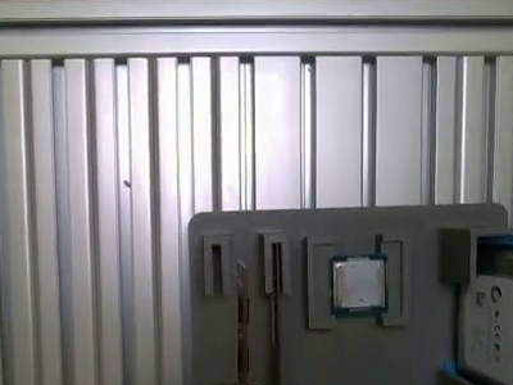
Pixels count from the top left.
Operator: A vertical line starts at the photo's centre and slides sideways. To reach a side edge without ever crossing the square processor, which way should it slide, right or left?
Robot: left
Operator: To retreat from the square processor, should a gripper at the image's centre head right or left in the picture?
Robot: left
